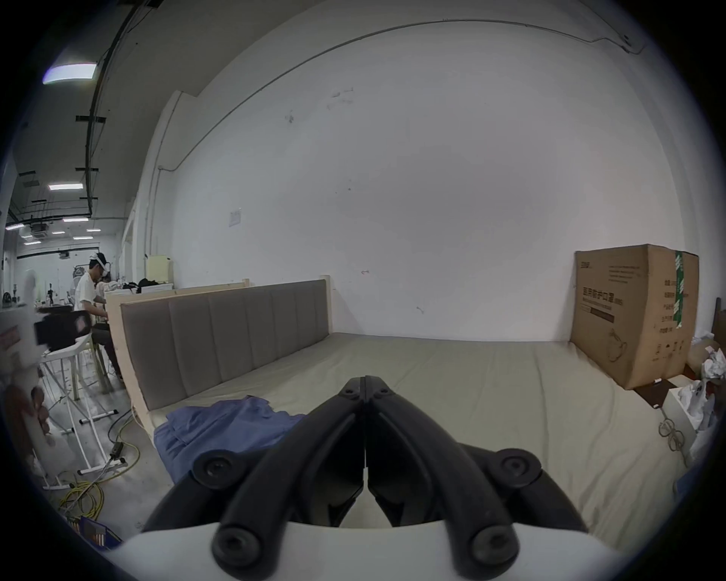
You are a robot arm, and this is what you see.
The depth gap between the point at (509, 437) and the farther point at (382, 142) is 0.809 m.
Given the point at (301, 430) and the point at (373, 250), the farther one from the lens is the point at (373, 250).
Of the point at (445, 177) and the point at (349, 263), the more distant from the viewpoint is the point at (349, 263).
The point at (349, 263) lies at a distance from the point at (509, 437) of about 1.204 m.
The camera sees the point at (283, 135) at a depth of 1.490 m.
